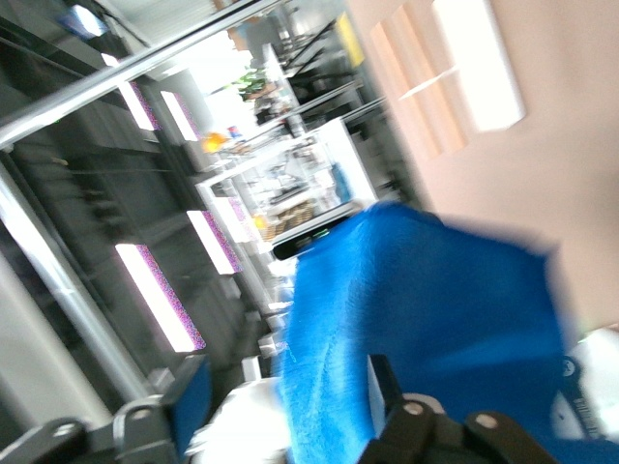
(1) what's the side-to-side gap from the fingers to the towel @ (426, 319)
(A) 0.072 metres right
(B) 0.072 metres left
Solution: (A)
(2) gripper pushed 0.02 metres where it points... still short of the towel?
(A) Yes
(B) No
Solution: (A)
